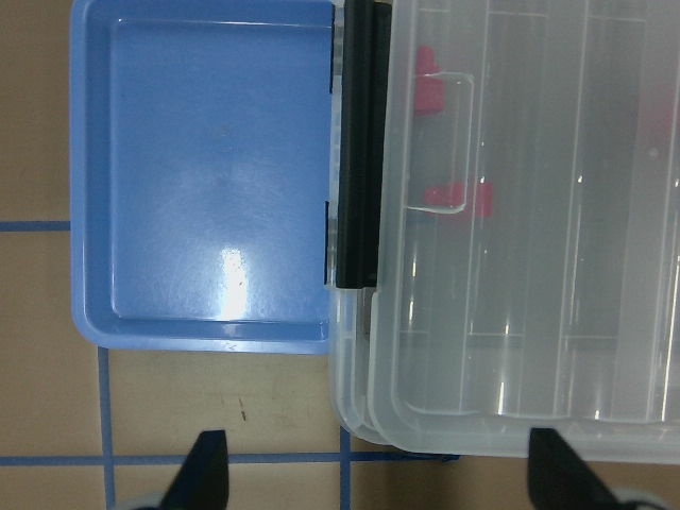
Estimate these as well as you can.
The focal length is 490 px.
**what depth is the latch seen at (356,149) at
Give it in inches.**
I'd say 11.8 in.

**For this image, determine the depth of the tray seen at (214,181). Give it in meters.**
It's 0.467 m away.

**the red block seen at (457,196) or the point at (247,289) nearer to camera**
The red block seen at (457,196) is nearer.

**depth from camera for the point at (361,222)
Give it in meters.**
I'd say 0.302 m.

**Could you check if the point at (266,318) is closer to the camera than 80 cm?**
yep

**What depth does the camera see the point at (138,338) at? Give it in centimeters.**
Its depth is about 45.6 cm.

